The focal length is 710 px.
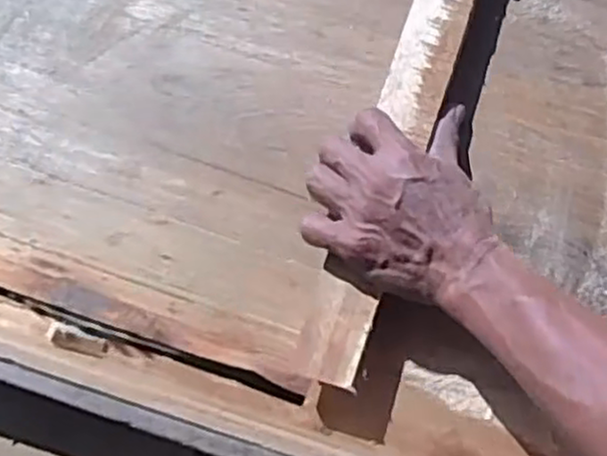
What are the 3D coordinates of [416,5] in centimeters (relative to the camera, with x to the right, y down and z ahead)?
(7.9, -15.6, 48.8)

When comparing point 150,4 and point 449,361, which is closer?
point 449,361

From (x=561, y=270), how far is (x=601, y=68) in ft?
0.503

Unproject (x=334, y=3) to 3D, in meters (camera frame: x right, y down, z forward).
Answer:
(0.024, -0.165, 0.524)

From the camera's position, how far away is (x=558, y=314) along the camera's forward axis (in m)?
0.375

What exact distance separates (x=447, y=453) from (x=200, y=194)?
242 millimetres

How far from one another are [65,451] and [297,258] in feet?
0.626

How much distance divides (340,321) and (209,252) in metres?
0.113

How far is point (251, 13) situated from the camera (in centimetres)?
53.2

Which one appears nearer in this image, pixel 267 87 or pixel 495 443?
pixel 495 443

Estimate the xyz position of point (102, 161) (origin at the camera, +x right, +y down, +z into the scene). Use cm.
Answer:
(-13.5, -4.7, 53.1)

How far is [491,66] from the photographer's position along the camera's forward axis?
1.630 feet

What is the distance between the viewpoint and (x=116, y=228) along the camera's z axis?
1.709ft

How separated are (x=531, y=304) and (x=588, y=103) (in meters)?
0.185

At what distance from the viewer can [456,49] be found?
47.5 cm

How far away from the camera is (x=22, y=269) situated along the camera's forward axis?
1.729ft

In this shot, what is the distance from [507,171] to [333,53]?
152 millimetres

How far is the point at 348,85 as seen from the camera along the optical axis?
0.513 m

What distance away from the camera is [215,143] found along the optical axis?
0.522 m

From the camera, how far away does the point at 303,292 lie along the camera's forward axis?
491 mm
